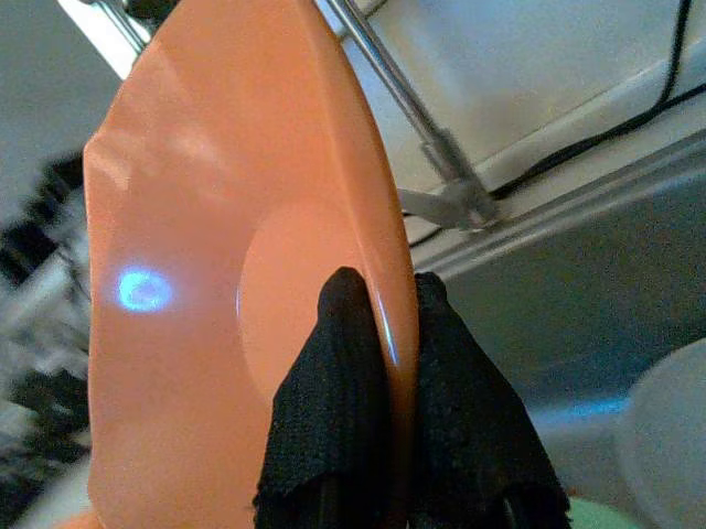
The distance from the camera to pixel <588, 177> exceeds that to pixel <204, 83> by 7.3 inches.
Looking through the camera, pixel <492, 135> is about 15.4 inches away.
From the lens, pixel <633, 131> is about 13.4 inches away.
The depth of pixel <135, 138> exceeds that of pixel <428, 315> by 4.2 inches.
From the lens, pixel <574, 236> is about 12.0 inches away.
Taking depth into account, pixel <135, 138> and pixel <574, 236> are 10.9 inches apart.
